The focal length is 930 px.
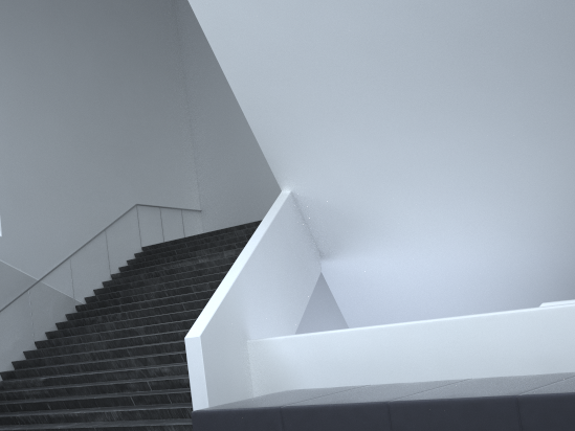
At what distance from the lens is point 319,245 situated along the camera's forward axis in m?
18.9

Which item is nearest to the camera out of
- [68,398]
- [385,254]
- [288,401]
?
[288,401]

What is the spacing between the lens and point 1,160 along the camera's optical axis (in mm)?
19003

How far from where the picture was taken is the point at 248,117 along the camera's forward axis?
16.2 metres

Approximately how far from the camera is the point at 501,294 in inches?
677

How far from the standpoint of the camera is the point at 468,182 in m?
14.8

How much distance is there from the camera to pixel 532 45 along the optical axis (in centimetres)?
1180

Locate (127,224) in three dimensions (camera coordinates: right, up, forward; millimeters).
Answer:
(-3984, -221, 22936)

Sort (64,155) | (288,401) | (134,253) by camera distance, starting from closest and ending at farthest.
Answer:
(288,401), (64,155), (134,253)

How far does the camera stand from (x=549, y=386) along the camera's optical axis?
726cm

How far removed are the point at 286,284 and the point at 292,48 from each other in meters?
4.36

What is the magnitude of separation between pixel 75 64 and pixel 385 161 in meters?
9.82

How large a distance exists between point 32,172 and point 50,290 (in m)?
2.59

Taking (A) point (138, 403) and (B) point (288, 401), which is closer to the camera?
(B) point (288, 401)

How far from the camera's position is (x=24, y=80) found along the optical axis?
20134 mm

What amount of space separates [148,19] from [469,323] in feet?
55.3

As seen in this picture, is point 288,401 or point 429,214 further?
point 429,214

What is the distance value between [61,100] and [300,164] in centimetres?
729

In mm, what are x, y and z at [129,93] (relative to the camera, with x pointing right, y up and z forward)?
(-4125, 3183, 24036)

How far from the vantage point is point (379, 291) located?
19.4m

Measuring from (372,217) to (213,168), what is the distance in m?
9.98

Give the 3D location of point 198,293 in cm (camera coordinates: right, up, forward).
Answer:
(-168, -147, 1747)

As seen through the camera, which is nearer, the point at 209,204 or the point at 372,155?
the point at 372,155
